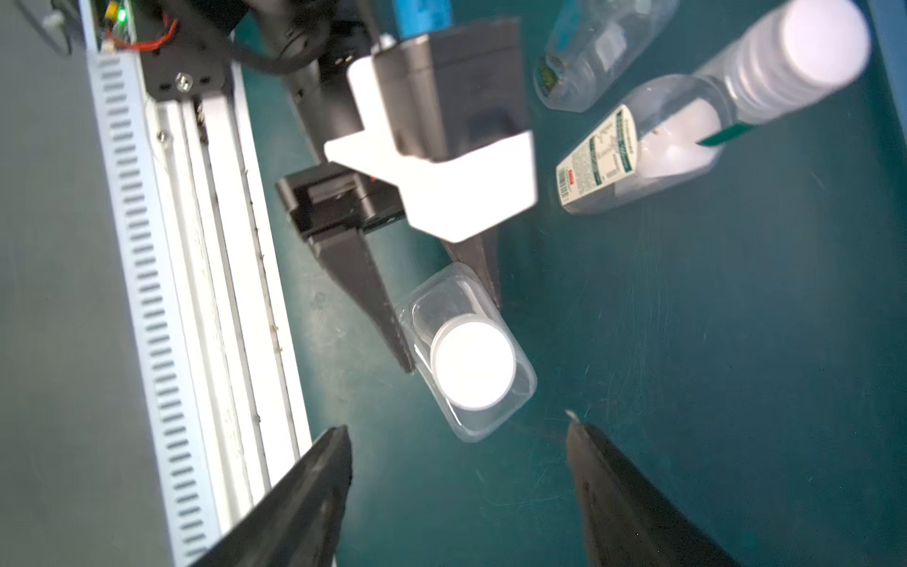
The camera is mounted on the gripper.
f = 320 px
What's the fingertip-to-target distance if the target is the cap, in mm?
roughly 48 millimeters

